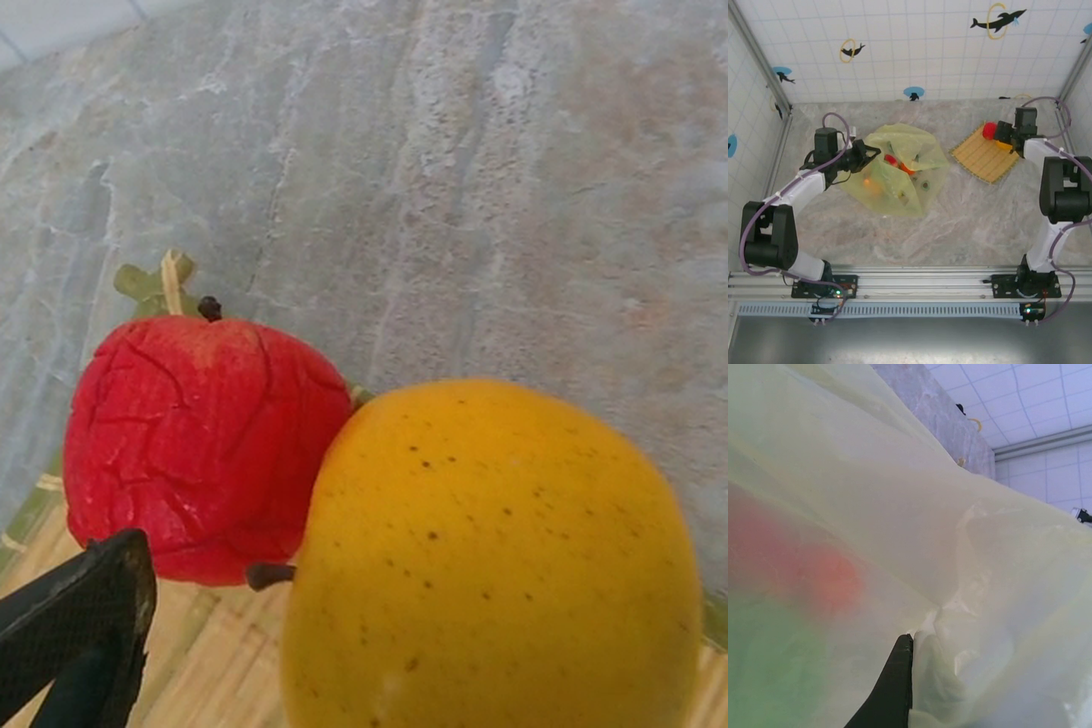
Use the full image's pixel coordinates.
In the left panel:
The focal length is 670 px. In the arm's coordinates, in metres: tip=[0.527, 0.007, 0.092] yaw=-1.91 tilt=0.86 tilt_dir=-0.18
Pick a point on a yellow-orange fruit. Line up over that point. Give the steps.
Yellow-orange fruit: at (491, 568)
Where the gripper would land: (458, 564)
Error right in the image ~ 0.005 m
Error up in the image ~ 0.000 m
Image right, in the arm's axes = (cos(yaw), sin(yaw)) = (cos(-1.91), sin(-1.91)) = (-0.333, -0.943)
Image up, in the arm's axes = (-sin(yaw), cos(yaw)) = (0.943, -0.333)
Move = error right * image right + error up * image up = 0.005 * (-0.333, -0.943) + 0.000 * (0.943, -0.333) = (-0.002, -0.005) m
New position = tip + move = (0.527, 0.007) + (-0.002, -0.005) = (0.525, 0.002) m
Distance to move = sqrt((-0.002)**2 + (-0.005)**2) = 0.005 m
Lined up before the move (within 0.02 m)? 0.005 < 0.02, so yes
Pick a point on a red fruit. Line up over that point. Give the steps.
Red fruit: at (202, 439)
Where the gripper would land: (458, 564)
Error right in the image ~ -0.053 m
Error up in the image ~ 0.024 m
Image right, in the arm's axes = (cos(yaw), sin(yaw)) = (cos(-1.91), sin(-1.91)) = (-0.333, -0.943)
Image up, in the arm's axes = (-sin(yaw), cos(yaw)) = (0.943, -0.333)
Move = error right * image right + error up * image up = -0.053 * (-0.333, -0.943) + 0.024 * (0.943, -0.333) = (0.040, 0.042) m
New position = tip + move = (0.527, 0.007) + (0.040, 0.042) = (0.567, 0.049) m
Distance to move = sqrt(0.040**2 + 0.042**2) = 0.058 m
Lined up before the move (within 0.02 m)? 0.058 >= 0.02, so no
